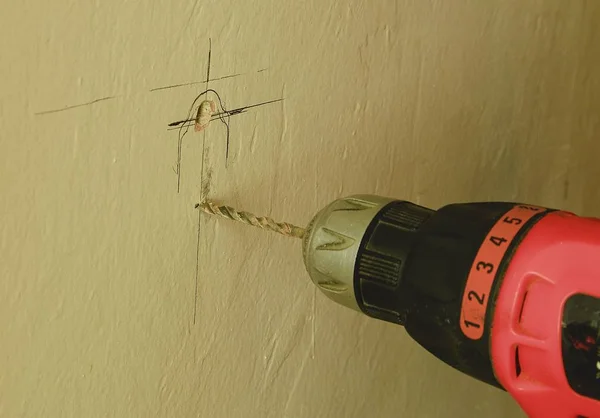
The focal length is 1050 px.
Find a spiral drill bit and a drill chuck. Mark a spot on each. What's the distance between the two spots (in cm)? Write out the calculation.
Spiral drill bit: at (252, 219), depth ≈ 43.0 cm
Drill chuck: at (339, 244), depth ≈ 41.6 cm
Offset in the image plane ≈ 3.6 cm
Depth offset = 43.0 − 41.6 = 1.4 cm
Straight-line distance = √(offset in the image plane² + depth offset²) = √(3.6² + 1.4²) = 3.9 cm
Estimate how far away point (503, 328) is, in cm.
38.0
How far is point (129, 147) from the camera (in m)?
0.389
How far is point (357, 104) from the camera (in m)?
0.496
